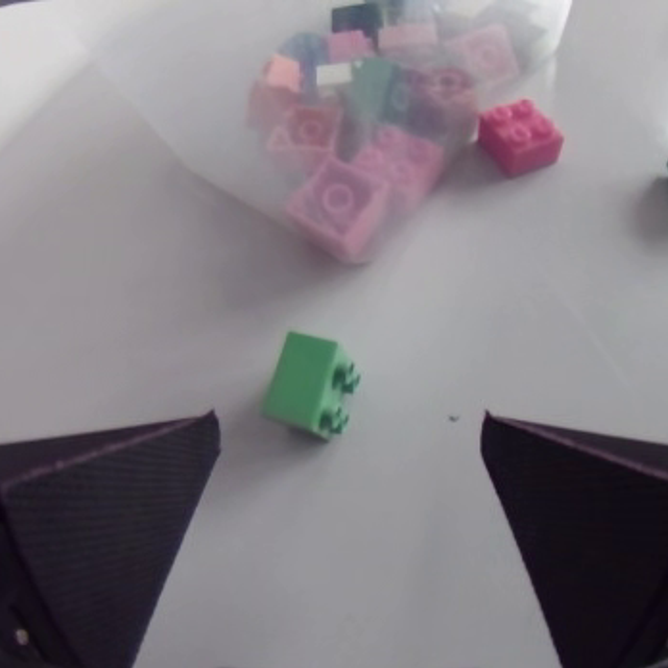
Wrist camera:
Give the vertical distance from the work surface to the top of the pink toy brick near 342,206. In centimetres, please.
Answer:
About 3 centimetres.
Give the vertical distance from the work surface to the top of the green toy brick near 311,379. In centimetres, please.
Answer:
About 3 centimetres.
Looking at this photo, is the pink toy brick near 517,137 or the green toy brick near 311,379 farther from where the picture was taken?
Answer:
The pink toy brick.
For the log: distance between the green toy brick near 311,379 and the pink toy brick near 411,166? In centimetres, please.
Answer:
About 10 centimetres.
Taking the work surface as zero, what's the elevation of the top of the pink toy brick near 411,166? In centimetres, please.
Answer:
About 3 centimetres.
